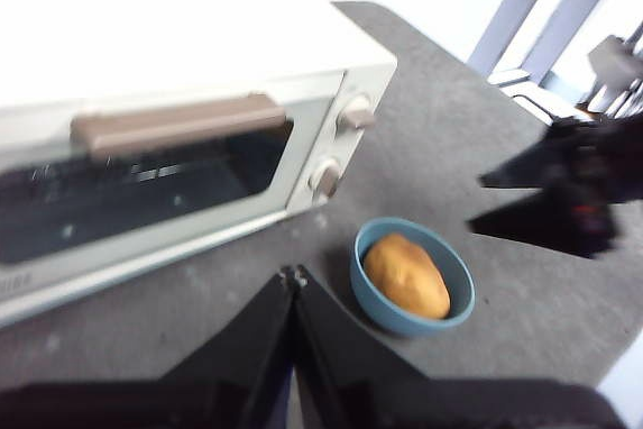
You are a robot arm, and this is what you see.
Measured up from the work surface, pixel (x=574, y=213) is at 20 cm.
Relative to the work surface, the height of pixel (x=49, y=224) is 11 cm.
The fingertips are 29 cm off the work surface.
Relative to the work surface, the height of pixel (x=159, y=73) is 21 cm.
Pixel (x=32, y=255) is 8 cm above the work surface.
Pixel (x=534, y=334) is 0 cm above the work surface.
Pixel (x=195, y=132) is 20 cm above the work surface.
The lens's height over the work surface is 38 cm.
